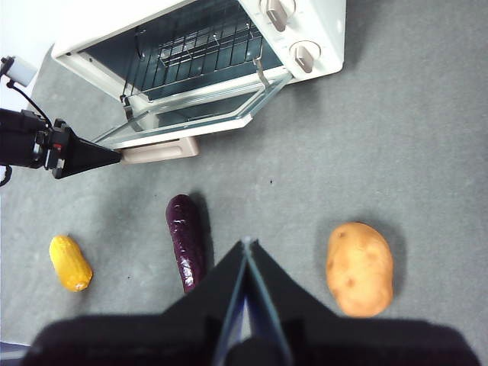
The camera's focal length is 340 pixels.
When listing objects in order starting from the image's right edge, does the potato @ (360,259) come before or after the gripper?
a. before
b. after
a.
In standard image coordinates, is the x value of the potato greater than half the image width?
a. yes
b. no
a.
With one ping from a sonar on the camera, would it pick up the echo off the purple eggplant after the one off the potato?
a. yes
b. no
a.
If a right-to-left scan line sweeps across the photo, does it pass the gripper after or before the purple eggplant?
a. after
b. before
b.
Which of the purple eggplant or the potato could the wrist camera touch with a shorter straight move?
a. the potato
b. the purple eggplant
a.
